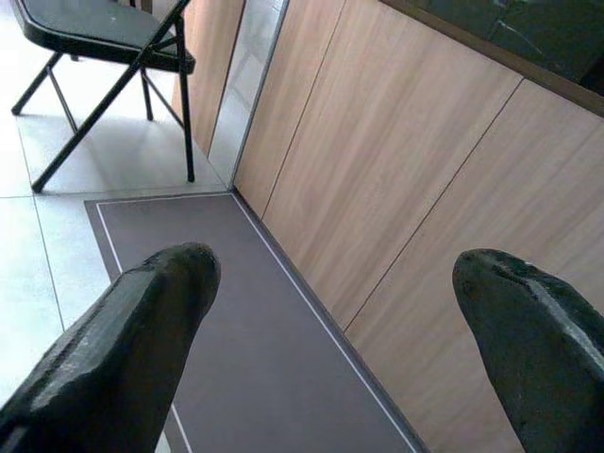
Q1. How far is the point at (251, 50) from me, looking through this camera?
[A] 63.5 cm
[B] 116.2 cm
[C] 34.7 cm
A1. [B] 116.2 cm

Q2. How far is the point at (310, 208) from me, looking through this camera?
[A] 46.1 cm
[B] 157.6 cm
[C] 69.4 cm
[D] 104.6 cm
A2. [D] 104.6 cm

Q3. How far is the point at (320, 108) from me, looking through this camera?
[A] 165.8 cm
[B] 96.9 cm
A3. [B] 96.9 cm

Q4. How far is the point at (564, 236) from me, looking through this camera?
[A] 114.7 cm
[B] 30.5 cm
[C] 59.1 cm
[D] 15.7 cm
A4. [C] 59.1 cm

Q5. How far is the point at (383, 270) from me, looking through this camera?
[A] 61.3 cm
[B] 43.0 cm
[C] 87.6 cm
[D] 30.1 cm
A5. [C] 87.6 cm

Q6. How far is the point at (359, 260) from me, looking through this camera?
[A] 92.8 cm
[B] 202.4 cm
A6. [A] 92.8 cm

